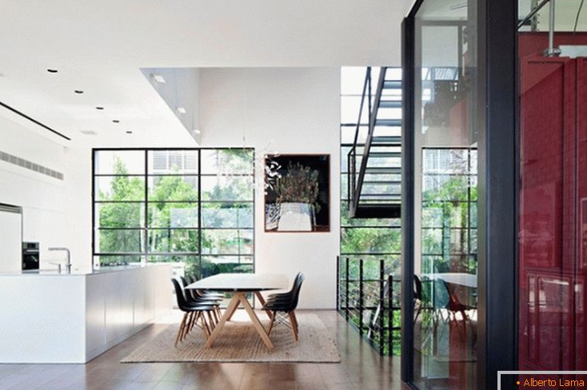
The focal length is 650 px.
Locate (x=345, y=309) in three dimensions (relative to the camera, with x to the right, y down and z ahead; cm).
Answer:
(80, 175, 995)

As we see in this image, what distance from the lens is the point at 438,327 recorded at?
4.13 metres

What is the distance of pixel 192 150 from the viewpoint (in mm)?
11726

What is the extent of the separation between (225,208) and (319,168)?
5.98 feet

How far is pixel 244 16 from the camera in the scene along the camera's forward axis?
520cm

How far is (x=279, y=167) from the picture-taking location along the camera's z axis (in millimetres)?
11516

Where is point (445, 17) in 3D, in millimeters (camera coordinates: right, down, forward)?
(954, -1120, 4103)

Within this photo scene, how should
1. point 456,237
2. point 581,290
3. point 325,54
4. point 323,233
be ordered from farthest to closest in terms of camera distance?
point 323,233 → point 325,54 → point 456,237 → point 581,290

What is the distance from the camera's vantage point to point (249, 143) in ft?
38.0

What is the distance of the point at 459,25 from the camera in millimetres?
3757

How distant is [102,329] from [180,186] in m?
5.09

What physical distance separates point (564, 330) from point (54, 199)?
9475 mm

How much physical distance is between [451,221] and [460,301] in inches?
18.5

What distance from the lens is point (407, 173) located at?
16.5 feet

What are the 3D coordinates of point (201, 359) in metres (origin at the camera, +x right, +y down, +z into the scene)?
(-0.90, 1.61, 6.38)

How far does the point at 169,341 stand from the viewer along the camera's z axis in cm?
753

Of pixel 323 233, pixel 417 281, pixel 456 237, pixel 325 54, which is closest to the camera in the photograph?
pixel 456 237

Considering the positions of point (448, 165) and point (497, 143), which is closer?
point (497, 143)

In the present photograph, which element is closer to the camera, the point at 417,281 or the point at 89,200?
the point at 417,281

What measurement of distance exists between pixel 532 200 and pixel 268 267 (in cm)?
864

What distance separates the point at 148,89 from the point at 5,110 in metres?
2.28

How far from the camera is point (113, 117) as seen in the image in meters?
9.08

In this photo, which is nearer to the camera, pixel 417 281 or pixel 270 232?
pixel 417 281
